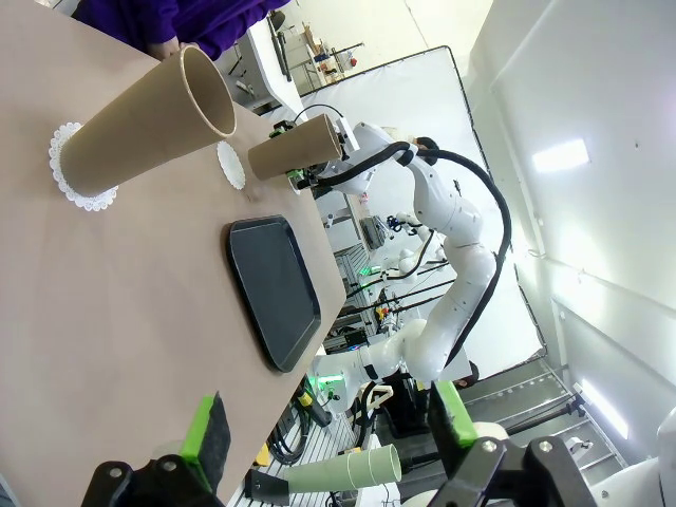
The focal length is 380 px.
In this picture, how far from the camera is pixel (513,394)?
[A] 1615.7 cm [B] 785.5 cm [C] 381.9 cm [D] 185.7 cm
[C]
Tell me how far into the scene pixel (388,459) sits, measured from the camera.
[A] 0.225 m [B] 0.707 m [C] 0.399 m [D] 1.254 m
[B]
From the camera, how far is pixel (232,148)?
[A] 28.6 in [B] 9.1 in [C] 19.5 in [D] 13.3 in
[A]
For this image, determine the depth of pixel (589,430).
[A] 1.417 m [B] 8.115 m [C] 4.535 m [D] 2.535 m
[D]
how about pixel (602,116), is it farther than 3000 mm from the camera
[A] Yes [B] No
[B]
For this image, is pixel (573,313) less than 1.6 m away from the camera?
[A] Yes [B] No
[B]
